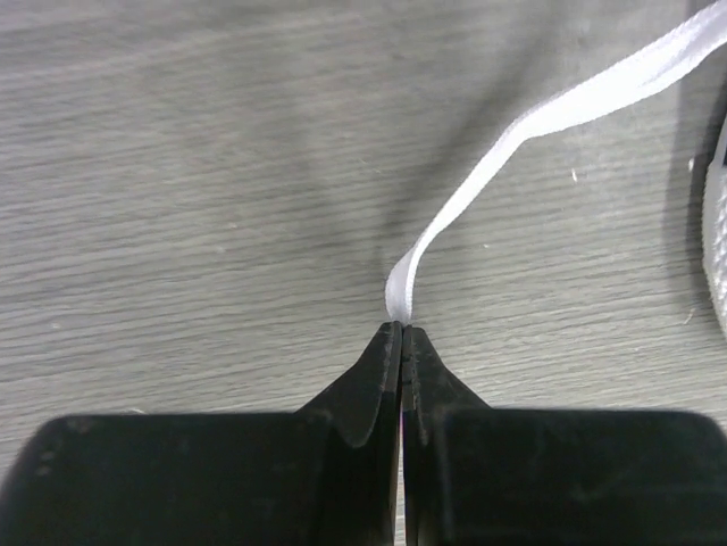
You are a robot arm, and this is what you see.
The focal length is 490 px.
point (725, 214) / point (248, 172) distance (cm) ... 13.5
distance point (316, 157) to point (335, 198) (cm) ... 1.3
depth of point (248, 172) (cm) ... 14.3
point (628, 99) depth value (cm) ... 12.8
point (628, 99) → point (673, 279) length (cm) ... 6.4
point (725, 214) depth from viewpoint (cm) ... 12.7
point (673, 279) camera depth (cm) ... 15.4
